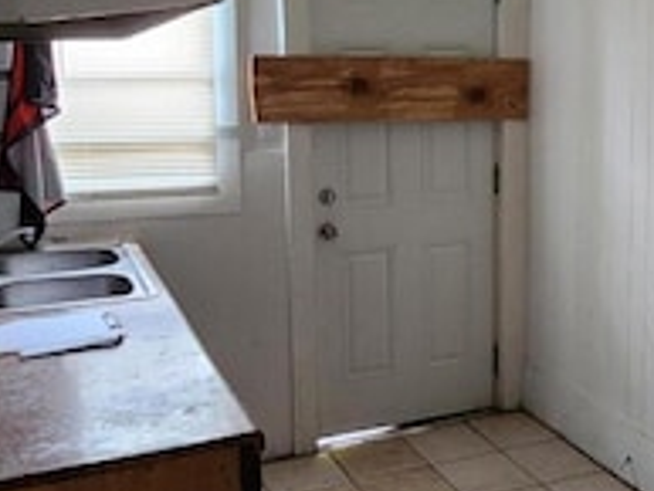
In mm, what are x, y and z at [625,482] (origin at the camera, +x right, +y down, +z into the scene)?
(1076, 842, 3194)

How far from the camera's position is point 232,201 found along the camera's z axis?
3.38 meters

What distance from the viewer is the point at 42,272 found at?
3000 millimetres

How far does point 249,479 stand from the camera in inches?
60.6

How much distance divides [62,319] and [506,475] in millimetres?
1798

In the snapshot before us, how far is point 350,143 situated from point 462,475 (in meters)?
1.31

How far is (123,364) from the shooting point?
1927 mm

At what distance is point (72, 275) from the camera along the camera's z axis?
282cm

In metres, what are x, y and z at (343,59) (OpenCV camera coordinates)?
(0.07, -0.70, 3.32)

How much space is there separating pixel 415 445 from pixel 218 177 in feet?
4.29

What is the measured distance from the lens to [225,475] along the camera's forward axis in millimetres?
1530

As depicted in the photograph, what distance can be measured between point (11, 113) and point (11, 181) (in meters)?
0.24

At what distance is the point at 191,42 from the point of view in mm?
3259

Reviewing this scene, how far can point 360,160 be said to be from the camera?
3499mm

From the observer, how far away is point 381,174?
3.53m

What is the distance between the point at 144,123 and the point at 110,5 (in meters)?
2.76

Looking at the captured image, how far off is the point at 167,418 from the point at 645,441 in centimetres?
203

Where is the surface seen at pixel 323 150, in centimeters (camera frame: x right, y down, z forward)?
(0, -37, 345)
